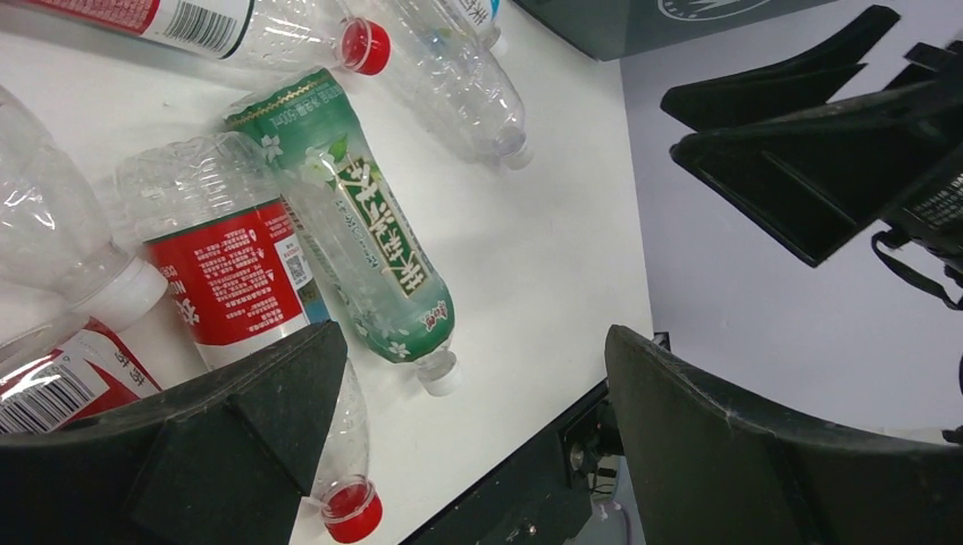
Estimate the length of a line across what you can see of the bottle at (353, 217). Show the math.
Physical size: about 21.4 cm
Edge pixels: (275, 92), (458, 384)
Size in the image = sqrt((458 - 275)^2 + (384 - 92)^2) = 345 px
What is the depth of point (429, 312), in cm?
30.5
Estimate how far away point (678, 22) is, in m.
0.57
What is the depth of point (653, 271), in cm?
85.6
